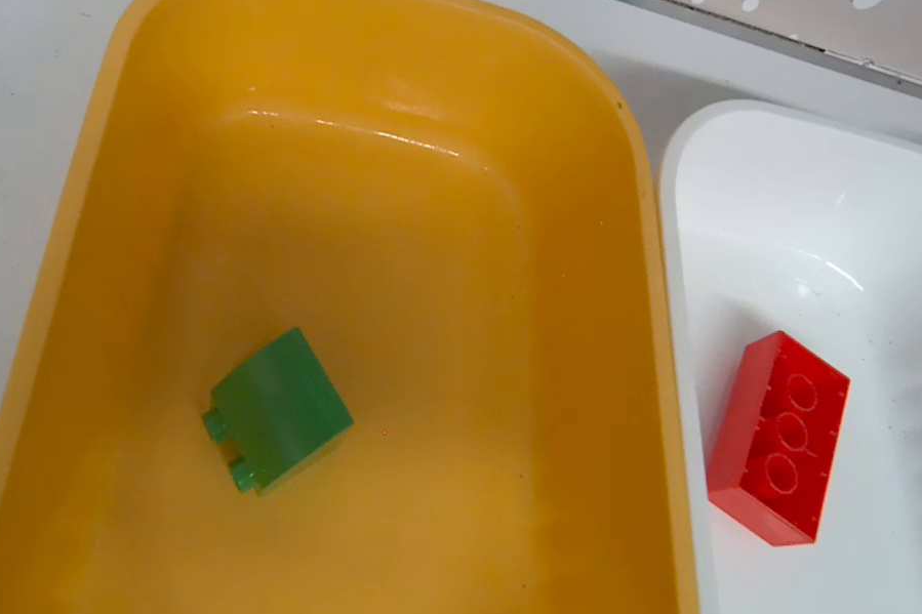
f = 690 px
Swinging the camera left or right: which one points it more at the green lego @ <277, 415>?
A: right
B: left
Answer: B
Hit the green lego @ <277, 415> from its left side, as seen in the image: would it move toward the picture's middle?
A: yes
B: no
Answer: A
